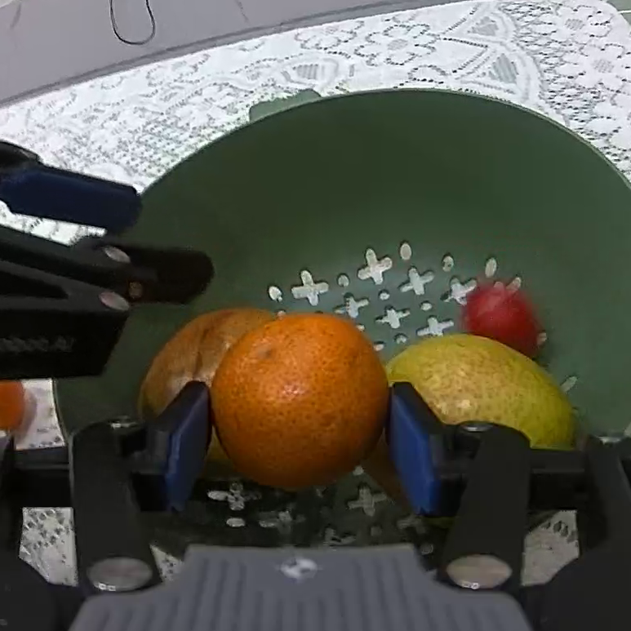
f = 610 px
Q: To help someone find the yellow-green fruit seen at 471,379, should I tell them to look right of the orange seen at 299,393 in the image?
A: yes
Q: If a spotlight sweeping sideways lit the yellow-green fruit seen at 471,379 first and then the orange seen at 299,393, which way was it moving, left or right?
A: left
